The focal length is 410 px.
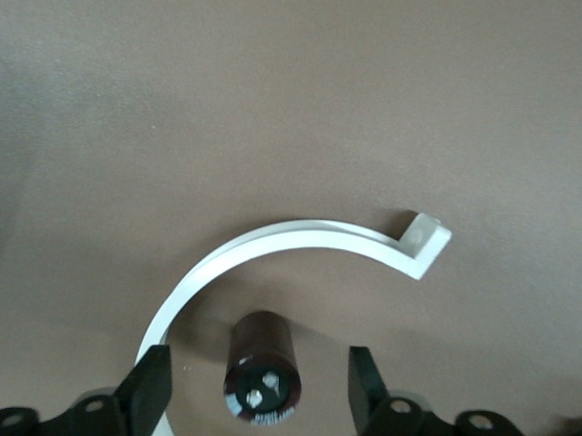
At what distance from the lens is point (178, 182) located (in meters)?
0.182

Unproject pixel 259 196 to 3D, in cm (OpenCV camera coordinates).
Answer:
(-1.4, -1.0, 18.6)

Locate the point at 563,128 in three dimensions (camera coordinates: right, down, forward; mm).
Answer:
(130, -43, 195)

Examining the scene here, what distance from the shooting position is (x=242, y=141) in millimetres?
182

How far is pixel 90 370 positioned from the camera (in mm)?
191

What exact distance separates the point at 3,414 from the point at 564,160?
0.789ft

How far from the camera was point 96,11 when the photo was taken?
169 mm

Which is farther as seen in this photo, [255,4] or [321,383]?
[321,383]

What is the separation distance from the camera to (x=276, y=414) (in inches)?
5.81

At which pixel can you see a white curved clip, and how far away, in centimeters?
(292, 236), 16.8 centimeters

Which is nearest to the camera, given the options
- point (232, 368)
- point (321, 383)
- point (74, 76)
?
point (232, 368)

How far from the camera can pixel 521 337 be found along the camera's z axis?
209mm

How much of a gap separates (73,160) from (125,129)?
2.7cm

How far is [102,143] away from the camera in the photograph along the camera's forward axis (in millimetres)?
177

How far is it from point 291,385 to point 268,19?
151 mm

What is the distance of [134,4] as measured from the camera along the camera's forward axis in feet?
0.557

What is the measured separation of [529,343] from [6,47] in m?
0.283

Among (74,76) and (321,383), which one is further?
(321,383)

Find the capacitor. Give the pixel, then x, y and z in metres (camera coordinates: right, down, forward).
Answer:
(262, 370), at (-0.010, 0.056, 0.146)
